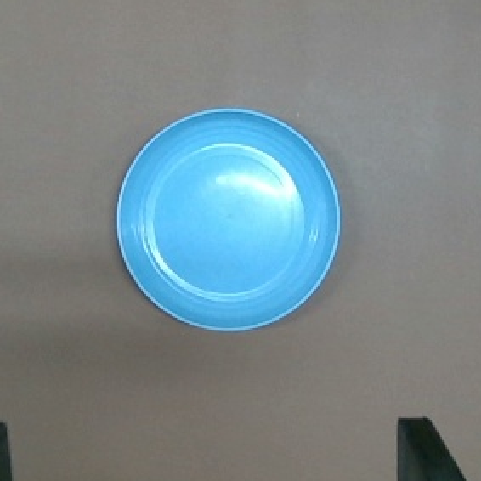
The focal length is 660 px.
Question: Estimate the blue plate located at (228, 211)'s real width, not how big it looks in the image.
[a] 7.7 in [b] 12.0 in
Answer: [a] 7.7 in

